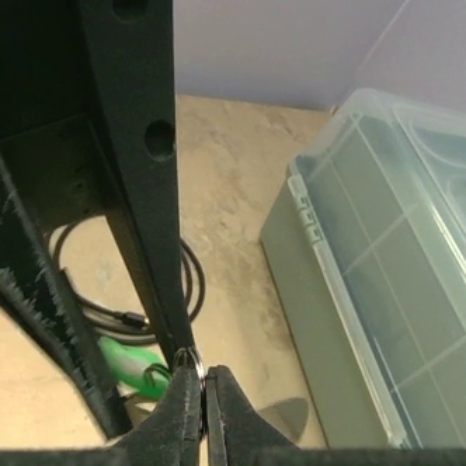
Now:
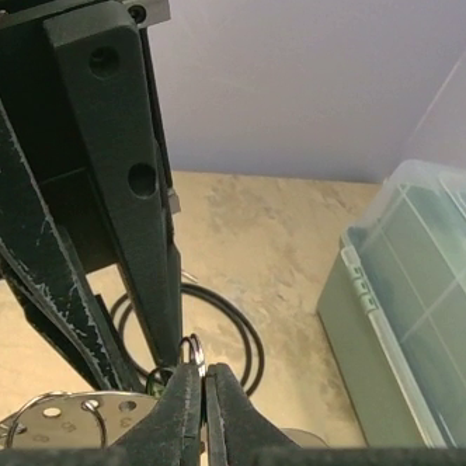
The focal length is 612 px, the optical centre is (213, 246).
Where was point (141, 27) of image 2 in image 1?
moved
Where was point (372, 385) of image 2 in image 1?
[312, 315]
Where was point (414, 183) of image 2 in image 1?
[367, 113]
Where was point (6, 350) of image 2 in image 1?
out of view
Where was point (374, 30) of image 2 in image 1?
out of view
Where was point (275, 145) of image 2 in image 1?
[224, 65]
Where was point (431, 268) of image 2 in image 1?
[379, 201]
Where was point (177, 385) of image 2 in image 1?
on the gripper
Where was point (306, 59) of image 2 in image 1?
out of view
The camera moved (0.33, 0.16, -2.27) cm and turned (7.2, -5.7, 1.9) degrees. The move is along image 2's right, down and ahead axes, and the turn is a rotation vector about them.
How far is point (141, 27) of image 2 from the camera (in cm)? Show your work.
In image 1: it moved, so can't triangulate
Depth by eye ≈ 16.6 cm
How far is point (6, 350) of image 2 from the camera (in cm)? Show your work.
In image 1: out of view, so can't triangulate
Depth by eye ≈ 53.8 cm
